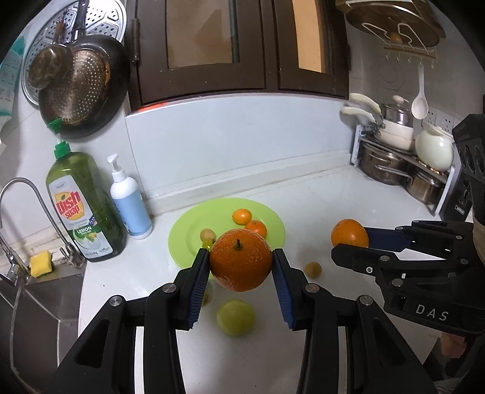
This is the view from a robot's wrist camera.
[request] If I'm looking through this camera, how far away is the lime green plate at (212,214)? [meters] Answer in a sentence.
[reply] The distance from the camera to the lime green plate at (212,214) is 0.409m.
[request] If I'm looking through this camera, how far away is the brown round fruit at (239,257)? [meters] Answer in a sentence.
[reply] The distance from the camera to the brown round fruit at (239,257) is 0.101m.
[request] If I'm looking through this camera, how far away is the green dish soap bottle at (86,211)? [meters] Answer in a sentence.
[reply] The distance from the camera to the green dish soap bottle at (86,211) is 0.245m.
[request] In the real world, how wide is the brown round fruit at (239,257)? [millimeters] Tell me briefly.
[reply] For the brown round fruit at (239,257), the width is 37mm.
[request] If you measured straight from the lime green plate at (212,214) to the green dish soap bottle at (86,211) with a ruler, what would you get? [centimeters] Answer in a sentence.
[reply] A straight line from the lime green plate at (212,214) to the green dish soap bottle at (86,211) would be 26.6cm long.
